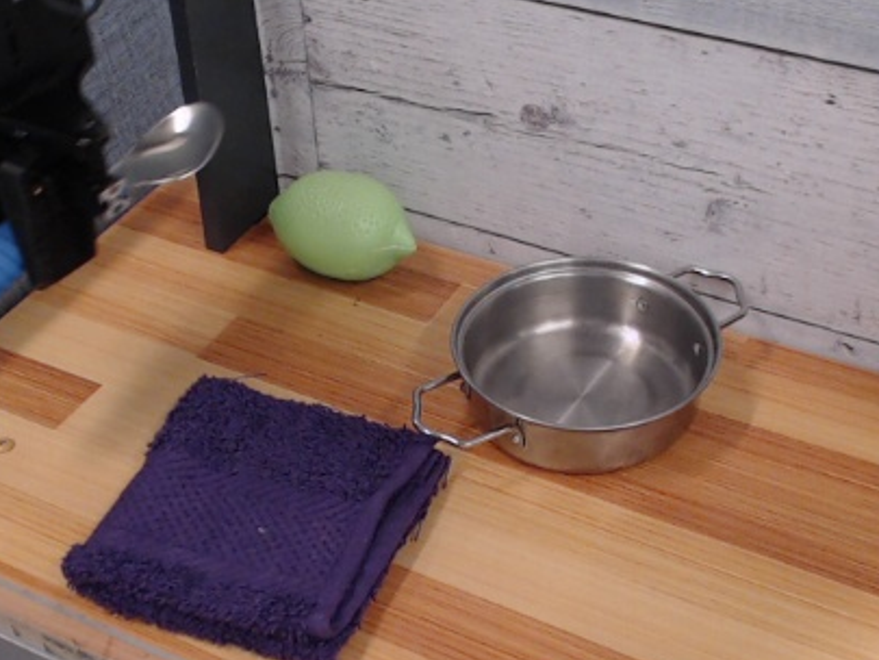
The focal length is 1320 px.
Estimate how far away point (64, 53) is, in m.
0.419
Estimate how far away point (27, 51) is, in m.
0.407
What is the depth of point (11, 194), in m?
0.418
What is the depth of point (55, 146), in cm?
41.4
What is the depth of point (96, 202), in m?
0.410
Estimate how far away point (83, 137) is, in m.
0.395
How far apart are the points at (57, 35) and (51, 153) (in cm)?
3.7
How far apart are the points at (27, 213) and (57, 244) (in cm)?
2.5
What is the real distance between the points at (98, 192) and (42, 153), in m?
0.024
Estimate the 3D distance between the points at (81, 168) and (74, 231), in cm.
3.6
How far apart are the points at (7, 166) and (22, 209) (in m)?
0.014
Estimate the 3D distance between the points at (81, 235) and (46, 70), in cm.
5.7
